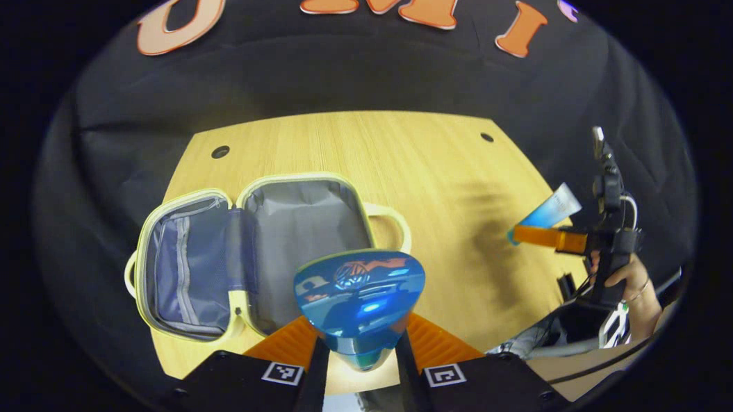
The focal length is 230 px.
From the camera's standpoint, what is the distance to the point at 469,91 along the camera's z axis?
59.8cm

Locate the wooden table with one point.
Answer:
(406, 161)

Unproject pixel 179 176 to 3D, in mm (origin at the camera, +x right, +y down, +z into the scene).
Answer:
(-520, -99, 454)

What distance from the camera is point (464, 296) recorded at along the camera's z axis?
0.336 metres

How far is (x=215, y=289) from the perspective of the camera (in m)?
0.283

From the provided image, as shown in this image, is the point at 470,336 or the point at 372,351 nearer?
the point at 372,351

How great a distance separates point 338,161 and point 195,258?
39.7 centimetres

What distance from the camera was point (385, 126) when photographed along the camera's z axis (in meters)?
0.621

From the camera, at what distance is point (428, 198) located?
0.472 m

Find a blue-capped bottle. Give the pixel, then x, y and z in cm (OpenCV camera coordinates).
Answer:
(360, 300), at (-0.2, 4.2, 8.1)

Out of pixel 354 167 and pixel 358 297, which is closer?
pixel 358 297

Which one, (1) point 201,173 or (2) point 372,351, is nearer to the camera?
(2) point 372,351

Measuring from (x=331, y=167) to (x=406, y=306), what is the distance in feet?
1.510

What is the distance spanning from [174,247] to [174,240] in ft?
0.057

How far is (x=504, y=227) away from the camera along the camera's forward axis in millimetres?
439

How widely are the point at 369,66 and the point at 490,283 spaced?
0.633 metres

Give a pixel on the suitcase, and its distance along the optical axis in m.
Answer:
[247, 252], 0.323 m

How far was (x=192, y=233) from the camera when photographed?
33.6 centimetres

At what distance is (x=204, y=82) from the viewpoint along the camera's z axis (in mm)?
365

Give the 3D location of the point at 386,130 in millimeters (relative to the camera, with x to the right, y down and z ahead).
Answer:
(58, -249, 607)
